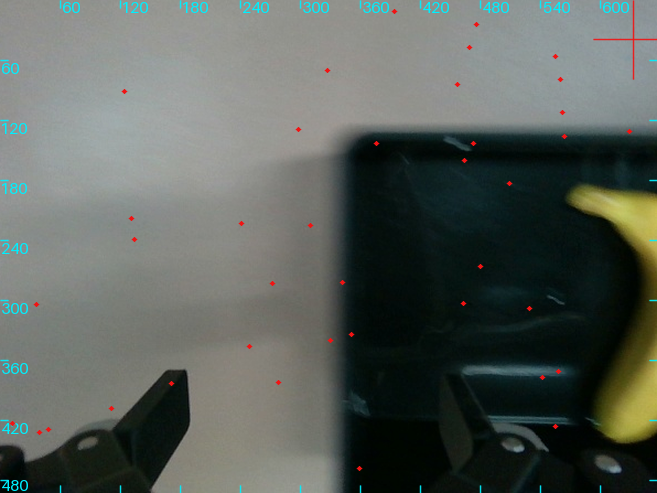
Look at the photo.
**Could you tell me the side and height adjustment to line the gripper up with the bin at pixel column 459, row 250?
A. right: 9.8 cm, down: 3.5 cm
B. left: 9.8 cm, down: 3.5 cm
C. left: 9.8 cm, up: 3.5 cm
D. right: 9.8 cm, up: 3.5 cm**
D

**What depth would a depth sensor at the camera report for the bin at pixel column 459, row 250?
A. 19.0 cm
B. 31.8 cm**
B

